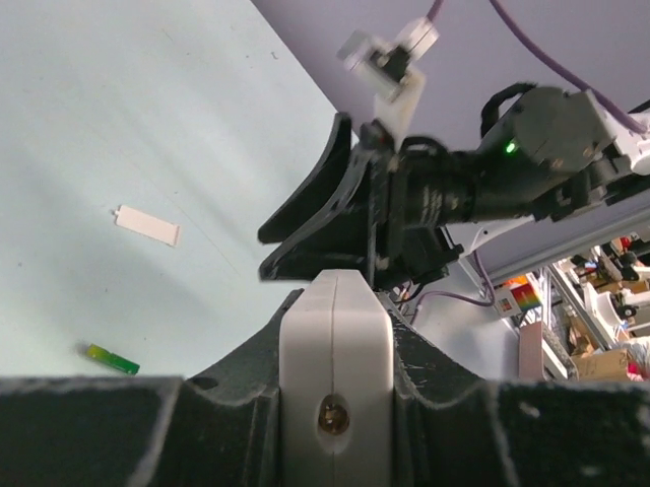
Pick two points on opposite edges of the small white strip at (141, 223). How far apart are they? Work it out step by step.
Physical span ≈ 6.4 cm
Endpoints: (115, 213), (178, 237)
Span in the image = √((178 - 115)² + (237 - 213)²) = 67 px
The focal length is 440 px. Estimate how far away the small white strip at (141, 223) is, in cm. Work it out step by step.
Distance from the camera = focal length · physical span / span in the image = 440 · 6.4 / 67 = 42.0 cm
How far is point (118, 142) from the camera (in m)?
0.456
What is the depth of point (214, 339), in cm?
44.2
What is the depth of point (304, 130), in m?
0.710
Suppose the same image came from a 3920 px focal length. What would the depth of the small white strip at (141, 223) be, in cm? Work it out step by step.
Distance from the camera = focal length · physical span / span in the image = 3920 · 6.4 / 67 = 374.4 cm
